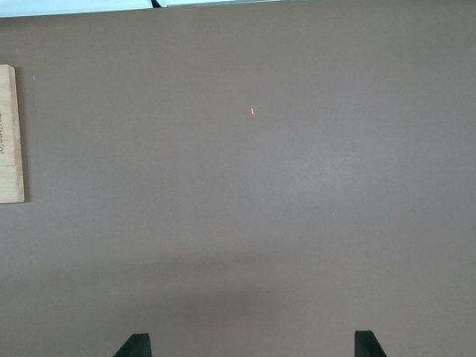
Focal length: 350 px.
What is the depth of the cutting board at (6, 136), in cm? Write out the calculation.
Actual span ~ 23.9 cm
Opposite edges: (6, 65), (6, 203)
Span in pixels = 203 - 65 = 138 px
Depth = focal length * actual span / span in pixels = 350 * 23.9 / 138 = 60.6 cm
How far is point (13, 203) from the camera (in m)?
0.61
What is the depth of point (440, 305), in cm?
61.4
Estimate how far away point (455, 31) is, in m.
0.61
